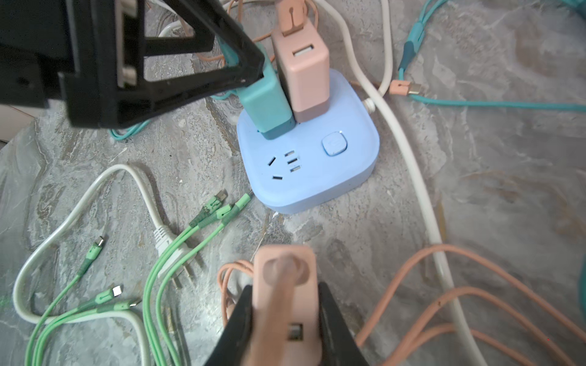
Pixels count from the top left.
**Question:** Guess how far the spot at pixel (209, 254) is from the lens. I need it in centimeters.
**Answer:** 17.9 centimeters

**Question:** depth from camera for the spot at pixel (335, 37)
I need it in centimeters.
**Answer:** 21.3 centimeters

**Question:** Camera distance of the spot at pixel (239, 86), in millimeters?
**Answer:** 115 millimeters

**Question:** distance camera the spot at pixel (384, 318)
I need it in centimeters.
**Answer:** 12.9 centimeters

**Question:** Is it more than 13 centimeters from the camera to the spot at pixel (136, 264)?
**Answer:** yes

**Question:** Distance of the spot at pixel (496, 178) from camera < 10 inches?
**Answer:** yes

